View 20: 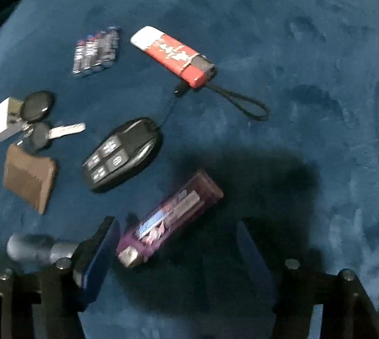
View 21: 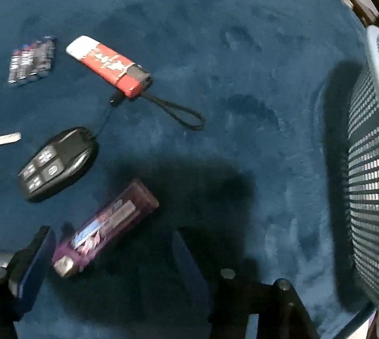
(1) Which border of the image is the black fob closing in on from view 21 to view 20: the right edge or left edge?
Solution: right edge
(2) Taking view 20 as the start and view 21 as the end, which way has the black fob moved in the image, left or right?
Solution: left
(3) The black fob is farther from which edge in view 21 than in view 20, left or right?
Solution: right
